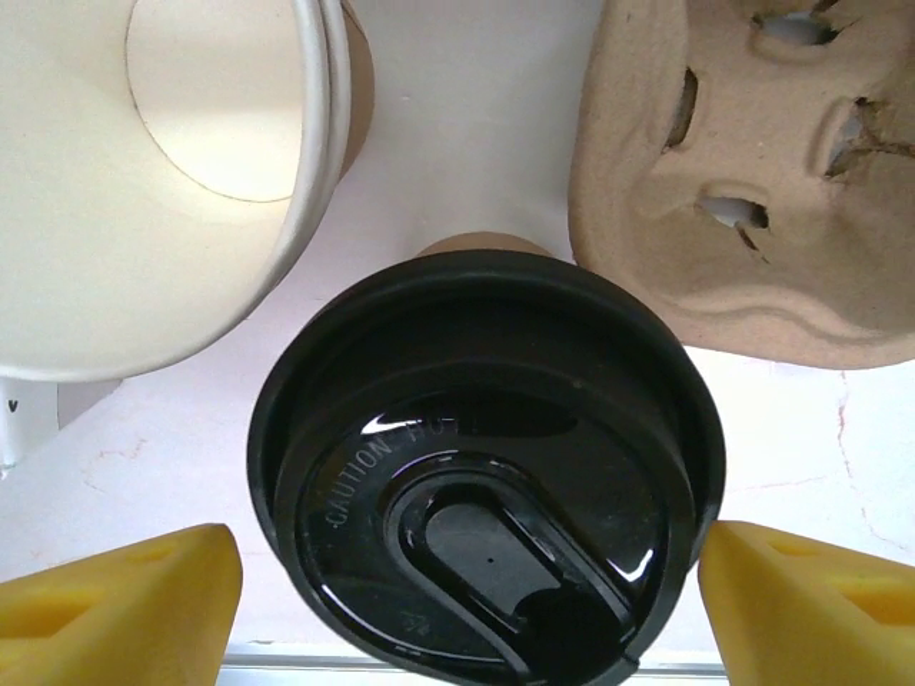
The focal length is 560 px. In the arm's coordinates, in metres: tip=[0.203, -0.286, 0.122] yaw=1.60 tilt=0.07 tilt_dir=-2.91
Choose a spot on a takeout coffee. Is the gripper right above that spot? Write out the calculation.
Takeout coffee: pixel (486, 472)
Going straight down, the gripper lands at: (467, 551)
Gap right in the image ≈ 0.002 m
Gap up in the image ≈ 0.017 m
Image right, in the arm's axes = (cos(yaw), sin(yaw)) = (cos(1.60), sin(1.60)) = (-0.029, 1.000)
Image up, in the arm's axes = (-sin(yaw), cos(yaw)) = (-1.000, -0.029)
Move = gap right × image right + gap up × image up = 0.002 × (-0.029, 1.000) + 0.017 × (-1.000, -0.029) = (-0.017, 0.002) m
Goal = tip + move = (0.203, -0.286) + (-0.017, 0.002) = (0.186, -0.284) m
Length of the move = √((-0.017)² + 0.002²) = 0.017 m
Lined up (within 0.02 m)? 0.017 < 0.02, so yes
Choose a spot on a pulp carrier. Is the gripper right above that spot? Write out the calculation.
Pulp carrier: pixel (744, 186)
Going straight down, the gripper lands at: (467, 551)
Gap right in the image ≈ 0.078 m
Gap up in the image ≈ 0.048 m
Image right, in the arm's axes = (cos(yaw), sin(yaw)) = (cos(1.60), sin(1.60)) = (-0.029, 1.000)
Image up, in the arm's axes = (-sin(yaw), cos(yaw)) = (-1.000, -0.029)
Move = gap right × image right + gap up × image up = 0.078 × (-0.029, 1.000) + 0.048 × (-1.000, -0.029) = (-0.050, 0.077) m
Goal = tip + move = (0.203, -0.286) + (-0.050, 0.077) = (0.153, -0.209) m
Length of the move = √((-0.050)² + 0.077²) = 0.092 m
Lined up (within 0.02 m)? 0.092 ≥ 0.02, so no
